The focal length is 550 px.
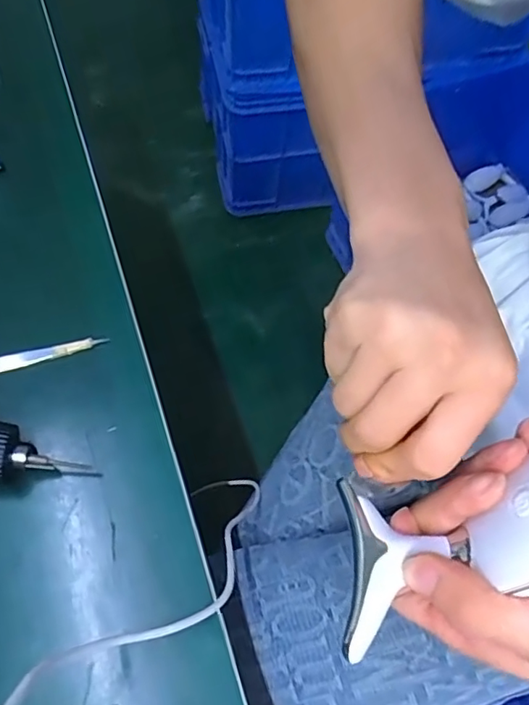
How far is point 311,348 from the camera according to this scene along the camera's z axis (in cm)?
125.3

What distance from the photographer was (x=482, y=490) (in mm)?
220

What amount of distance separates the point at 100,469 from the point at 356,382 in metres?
0.160

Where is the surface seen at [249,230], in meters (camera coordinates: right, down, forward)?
(-0.038, -0.289, 1.331)

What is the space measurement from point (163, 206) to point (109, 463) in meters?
1.116

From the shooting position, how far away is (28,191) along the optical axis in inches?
16.65

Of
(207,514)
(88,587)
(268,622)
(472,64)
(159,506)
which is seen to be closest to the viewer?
(88,587)

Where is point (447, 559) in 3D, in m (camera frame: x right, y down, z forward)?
(0.074, 0.084, 0.222)

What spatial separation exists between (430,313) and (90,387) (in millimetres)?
208

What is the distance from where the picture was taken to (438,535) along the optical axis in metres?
0.243

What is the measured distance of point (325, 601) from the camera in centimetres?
35.1

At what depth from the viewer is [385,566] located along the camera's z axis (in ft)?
0.765

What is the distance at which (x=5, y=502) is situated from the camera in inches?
11.47

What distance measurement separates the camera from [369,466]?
0.842 feet

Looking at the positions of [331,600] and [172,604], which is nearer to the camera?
[172,604]

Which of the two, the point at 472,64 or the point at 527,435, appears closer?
the point at 527,435

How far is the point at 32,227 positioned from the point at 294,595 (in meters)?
0.332

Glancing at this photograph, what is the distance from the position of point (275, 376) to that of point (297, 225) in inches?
14.80

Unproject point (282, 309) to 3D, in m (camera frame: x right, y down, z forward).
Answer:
(0.037, -0.093, 1.231)

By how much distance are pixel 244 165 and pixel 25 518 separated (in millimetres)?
1030

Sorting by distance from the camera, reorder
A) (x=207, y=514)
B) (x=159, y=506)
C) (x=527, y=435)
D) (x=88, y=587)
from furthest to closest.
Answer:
(x=207, y=514) → (x=159, y=506) → (x=88, y=587) → (x=527, y=435)

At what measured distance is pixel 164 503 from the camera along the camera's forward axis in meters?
0.304
